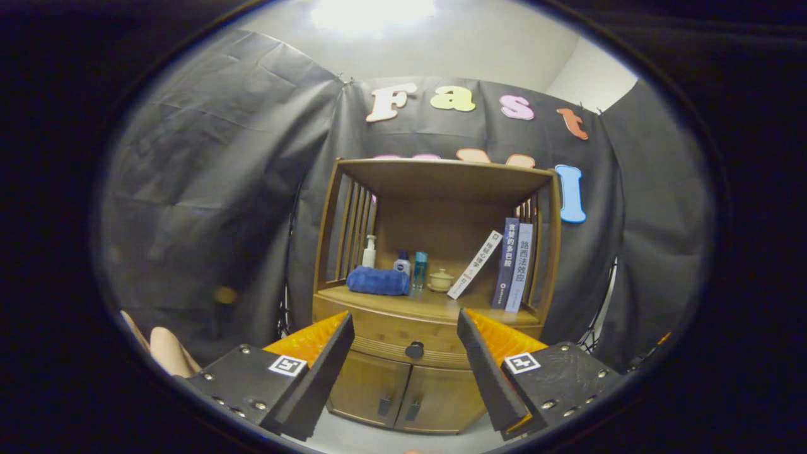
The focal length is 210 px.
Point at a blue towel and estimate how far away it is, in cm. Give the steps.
Pixel: (374, 281)
Endpoints: (347, 277), (408, 285)
Apparent size = √((408 - 347)² + (285 - 277)²) = 62 px
Real size ≈ 16.6 cm
Distance = focal length × real size / apparent size = 210 × 16.6 / 62 = 56.2 cm
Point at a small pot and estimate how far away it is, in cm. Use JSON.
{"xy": [441, 279], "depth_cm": 63.4}
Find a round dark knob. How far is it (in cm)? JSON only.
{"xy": [416, 349], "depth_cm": 36.7}
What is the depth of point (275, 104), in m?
0.592
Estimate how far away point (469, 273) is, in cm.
55.8
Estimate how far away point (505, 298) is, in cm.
46.7
